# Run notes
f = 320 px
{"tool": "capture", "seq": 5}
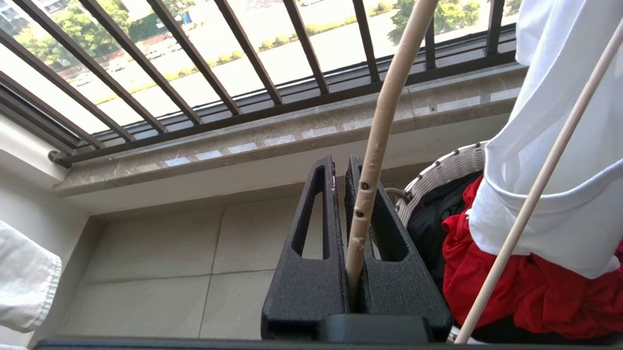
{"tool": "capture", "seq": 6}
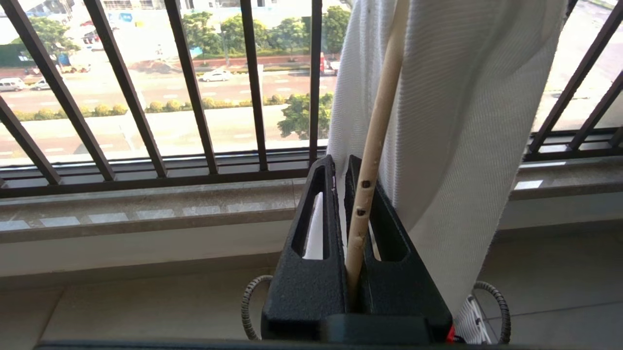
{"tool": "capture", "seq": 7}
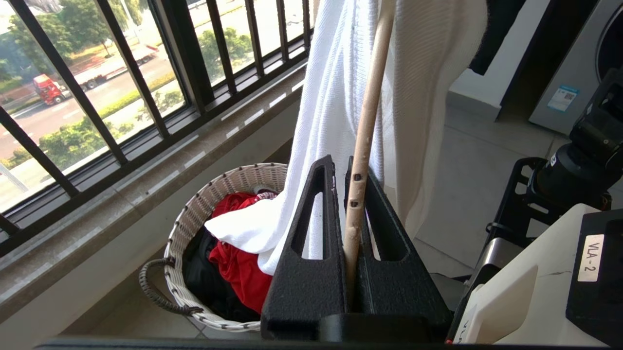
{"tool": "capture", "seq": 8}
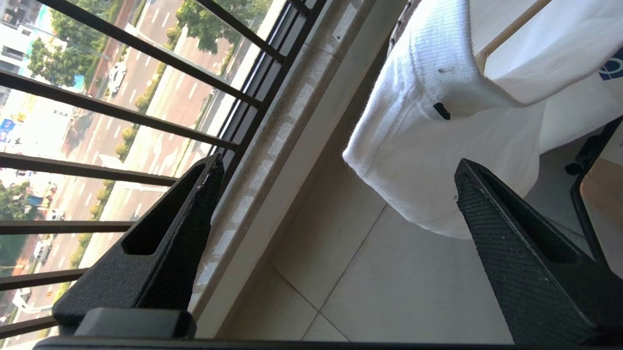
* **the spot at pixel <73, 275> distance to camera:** 787 mm
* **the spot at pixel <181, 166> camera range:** 834 mm
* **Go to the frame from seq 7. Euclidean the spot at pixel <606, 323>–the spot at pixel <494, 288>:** 201 mm
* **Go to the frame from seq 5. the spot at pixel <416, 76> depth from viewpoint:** 780 mm
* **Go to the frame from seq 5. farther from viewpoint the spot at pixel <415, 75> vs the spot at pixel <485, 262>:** the spot at pixel <415, 75>
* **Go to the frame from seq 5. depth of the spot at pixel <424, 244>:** 598 mm
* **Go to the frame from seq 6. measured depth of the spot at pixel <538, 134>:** 925 mm
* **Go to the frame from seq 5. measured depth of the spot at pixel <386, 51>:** 780 mm
